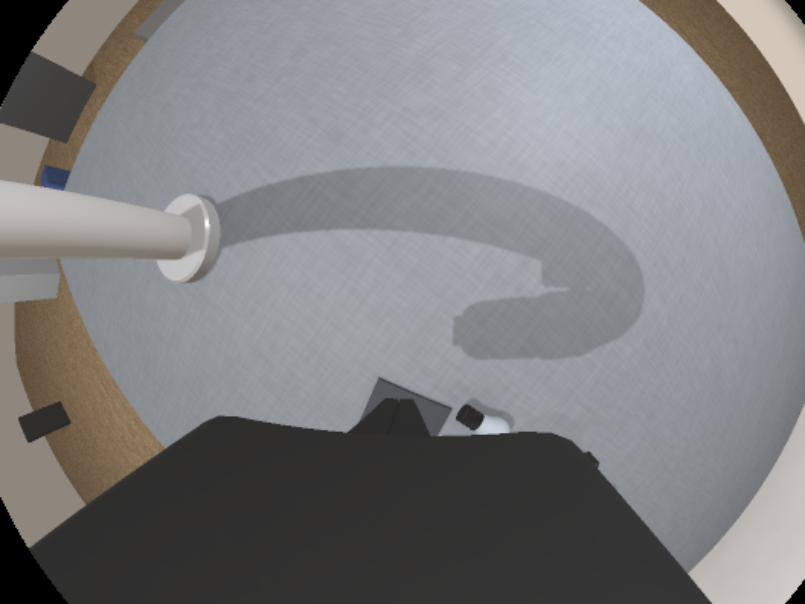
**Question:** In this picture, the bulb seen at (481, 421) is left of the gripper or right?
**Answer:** Right.

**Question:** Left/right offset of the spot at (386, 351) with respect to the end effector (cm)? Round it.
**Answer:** Left: 2 centimetres.

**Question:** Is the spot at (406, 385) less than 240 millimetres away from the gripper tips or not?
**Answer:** Yes.

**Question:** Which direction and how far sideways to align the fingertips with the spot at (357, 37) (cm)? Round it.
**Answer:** Left: 6 centimetres.

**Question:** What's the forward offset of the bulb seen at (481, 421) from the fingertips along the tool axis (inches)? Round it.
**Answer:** 4 inches.

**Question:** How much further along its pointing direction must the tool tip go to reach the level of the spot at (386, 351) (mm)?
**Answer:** 127 millimetres.

